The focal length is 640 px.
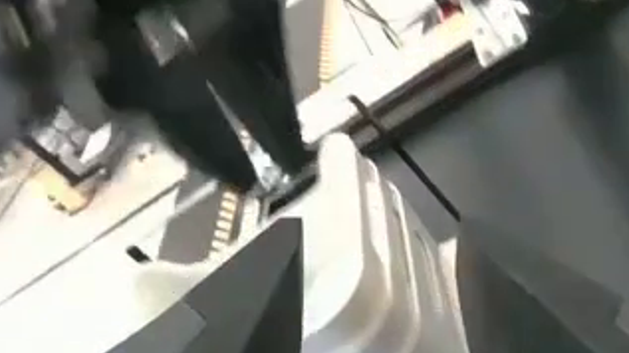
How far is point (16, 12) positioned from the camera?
19.3 centimetres

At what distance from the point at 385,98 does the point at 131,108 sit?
1.682 feet

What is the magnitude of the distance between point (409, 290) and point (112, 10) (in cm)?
21.6

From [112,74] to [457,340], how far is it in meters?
0.25

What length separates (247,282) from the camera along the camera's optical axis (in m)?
0.08

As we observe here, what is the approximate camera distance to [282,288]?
0.08 m

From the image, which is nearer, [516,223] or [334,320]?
[334,320]

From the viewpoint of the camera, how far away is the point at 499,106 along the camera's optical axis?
628mm

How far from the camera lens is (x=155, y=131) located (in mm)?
222

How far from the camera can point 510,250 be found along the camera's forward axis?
9.1cm

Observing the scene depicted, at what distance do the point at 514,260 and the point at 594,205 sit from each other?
43.5 cm

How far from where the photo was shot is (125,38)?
8.18 inches

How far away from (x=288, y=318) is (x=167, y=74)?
0.15m

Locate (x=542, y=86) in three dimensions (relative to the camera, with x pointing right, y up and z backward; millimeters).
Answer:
(218, 86, -605)

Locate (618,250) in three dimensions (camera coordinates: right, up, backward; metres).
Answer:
(0.210, -0.051, -0.444)

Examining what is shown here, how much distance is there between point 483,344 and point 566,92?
53.8 cm

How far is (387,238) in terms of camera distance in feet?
1.17

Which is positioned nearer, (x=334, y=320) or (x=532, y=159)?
(x=334, y=320)

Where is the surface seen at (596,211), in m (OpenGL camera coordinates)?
(0.210, -0.026, -0.477)

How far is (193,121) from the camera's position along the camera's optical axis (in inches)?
8.88
